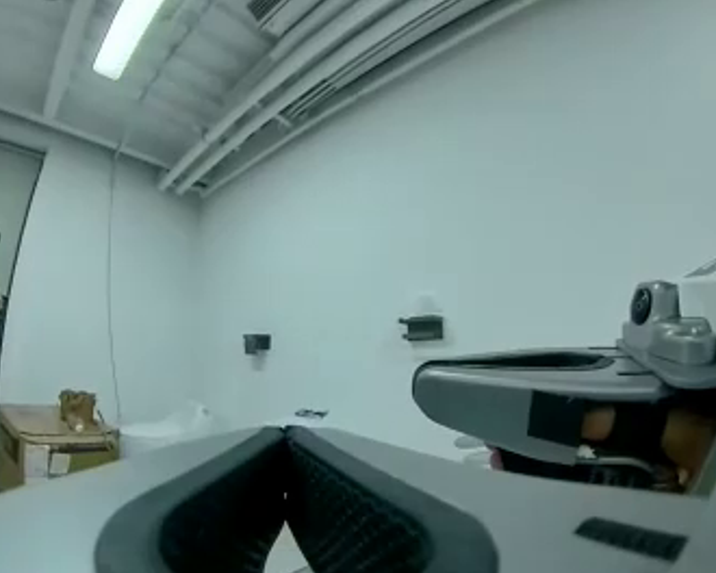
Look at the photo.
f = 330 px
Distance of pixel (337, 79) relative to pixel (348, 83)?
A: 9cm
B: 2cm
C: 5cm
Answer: A
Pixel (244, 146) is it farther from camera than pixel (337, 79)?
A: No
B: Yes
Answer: B
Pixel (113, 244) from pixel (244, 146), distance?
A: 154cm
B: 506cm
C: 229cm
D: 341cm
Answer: A
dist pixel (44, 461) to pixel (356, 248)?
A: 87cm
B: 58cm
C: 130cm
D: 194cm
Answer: D
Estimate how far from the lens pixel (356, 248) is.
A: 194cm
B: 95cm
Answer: A
